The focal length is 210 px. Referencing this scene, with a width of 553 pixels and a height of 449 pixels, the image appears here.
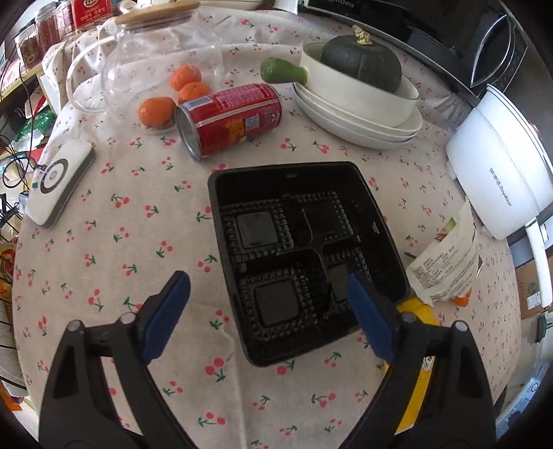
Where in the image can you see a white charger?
(59, 187)

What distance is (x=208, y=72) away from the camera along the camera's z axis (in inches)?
8.61

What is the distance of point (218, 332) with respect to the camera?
0.12 m

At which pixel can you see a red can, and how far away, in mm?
(232,121), 150 mm

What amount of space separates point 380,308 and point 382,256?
0.08 meters

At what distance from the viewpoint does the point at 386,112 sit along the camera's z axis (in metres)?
0.17

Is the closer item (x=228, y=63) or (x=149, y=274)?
(x=149, y=274)

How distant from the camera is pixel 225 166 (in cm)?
17.5

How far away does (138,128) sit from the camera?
0.18 metres

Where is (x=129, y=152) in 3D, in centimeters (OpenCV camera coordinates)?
(-13.3, -6.3, 16.7)

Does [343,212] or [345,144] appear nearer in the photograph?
[343,212]

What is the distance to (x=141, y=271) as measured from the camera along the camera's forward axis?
0.407 feet

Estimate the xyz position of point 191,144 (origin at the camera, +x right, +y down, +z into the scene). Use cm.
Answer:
(-6.2, -5.9, 15.8)

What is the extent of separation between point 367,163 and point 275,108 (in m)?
0.12

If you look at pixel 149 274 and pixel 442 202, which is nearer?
pixel 149 274

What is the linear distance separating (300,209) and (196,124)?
0.310 feet

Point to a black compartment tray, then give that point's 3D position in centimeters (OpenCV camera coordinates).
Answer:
(294, 256), at (1.6, 2.3, 12.7)

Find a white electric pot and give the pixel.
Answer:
(498,166)

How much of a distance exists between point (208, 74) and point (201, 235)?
0.693ft

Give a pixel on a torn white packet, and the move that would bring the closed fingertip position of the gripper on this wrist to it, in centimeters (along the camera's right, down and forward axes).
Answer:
(446, 266), offset (14.6, 0.5, -0.7)

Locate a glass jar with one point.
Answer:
(156, 52)

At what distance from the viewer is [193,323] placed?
0.381 feet

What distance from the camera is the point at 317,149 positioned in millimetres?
202
